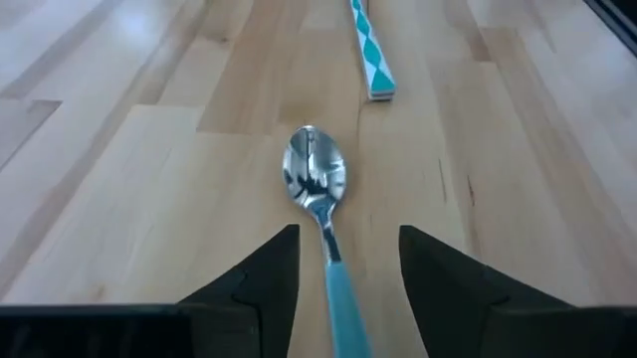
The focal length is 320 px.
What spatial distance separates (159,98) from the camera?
0.191 meters

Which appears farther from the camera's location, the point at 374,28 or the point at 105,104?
the point at 374,28

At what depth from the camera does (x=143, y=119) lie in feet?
0.590

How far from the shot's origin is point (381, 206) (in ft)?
0.471

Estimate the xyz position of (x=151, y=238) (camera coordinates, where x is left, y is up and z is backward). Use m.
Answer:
(0.071, -0.024, -0.135)

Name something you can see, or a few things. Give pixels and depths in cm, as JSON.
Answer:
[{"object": "spoon", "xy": [317, 184], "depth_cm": 14.3}]

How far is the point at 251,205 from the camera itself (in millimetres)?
145

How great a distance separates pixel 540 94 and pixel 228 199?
7.46 inches

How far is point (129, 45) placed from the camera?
0.227 meters

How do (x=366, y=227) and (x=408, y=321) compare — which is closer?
(x=408, y=321)

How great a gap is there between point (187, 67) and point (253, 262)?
0.587ft

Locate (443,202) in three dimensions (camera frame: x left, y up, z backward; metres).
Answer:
(-0.055, -0.009, -0.145)

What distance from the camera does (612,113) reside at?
0.180 m

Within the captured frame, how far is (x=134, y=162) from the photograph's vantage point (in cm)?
16.0

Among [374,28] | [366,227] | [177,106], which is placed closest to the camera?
[366,227]

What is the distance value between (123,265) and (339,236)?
0.088 m

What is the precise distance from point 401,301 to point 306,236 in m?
0.045

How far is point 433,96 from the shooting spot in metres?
0.190
